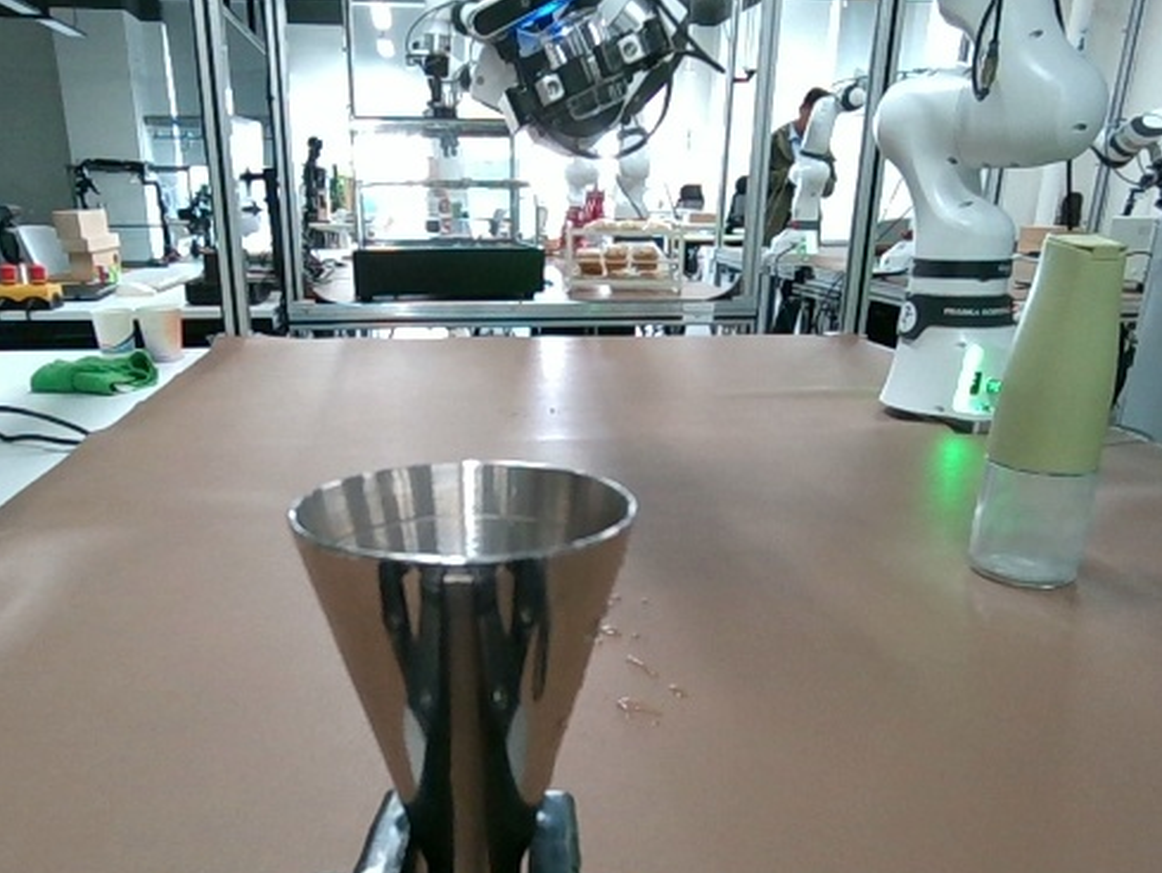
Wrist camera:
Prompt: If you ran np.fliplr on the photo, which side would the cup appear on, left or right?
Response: Right.

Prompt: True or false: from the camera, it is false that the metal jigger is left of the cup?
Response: True.

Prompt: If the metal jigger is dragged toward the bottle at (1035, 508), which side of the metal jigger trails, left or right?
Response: Left.

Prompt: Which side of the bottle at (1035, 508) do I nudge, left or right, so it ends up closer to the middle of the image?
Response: Right.

